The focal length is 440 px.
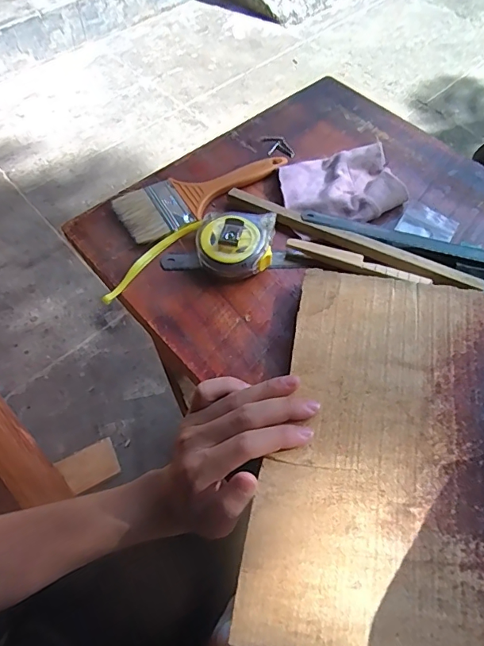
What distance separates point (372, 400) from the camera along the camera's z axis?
1.106ft

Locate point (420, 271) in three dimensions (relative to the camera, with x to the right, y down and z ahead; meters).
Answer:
(0.164, -0.048, 0.406)

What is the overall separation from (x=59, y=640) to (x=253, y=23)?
2478 mm

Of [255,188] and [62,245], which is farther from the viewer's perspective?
[62,245]

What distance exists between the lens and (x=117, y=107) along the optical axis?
195.9cm

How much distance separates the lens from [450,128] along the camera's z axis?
1.842 meters

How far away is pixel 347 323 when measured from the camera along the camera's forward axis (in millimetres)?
371

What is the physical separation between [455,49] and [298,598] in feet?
8.249

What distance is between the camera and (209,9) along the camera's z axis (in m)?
2.234

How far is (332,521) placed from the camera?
29.6cm

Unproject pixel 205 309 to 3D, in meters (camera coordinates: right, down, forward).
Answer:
(-0.034, -0.013, 0.407)

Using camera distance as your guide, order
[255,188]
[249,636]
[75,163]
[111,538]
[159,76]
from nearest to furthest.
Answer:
[249,636], [111,538], [255,188], [75,163], [159,76]

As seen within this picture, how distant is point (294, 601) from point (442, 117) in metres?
2.088

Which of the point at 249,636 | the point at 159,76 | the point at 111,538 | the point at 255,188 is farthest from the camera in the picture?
the point at 159,76

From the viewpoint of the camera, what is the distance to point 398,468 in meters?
0.313

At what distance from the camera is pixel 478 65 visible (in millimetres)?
2029

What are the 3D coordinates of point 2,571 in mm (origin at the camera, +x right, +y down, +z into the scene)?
(-200, 208, 370)

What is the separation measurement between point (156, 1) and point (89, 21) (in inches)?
14.05

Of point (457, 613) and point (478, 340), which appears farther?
point (478, 340)

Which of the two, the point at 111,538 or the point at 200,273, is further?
the point at 200,273

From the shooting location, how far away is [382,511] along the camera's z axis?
29.8 cm

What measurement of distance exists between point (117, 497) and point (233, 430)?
139 mm

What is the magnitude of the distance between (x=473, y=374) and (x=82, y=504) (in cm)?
34.7
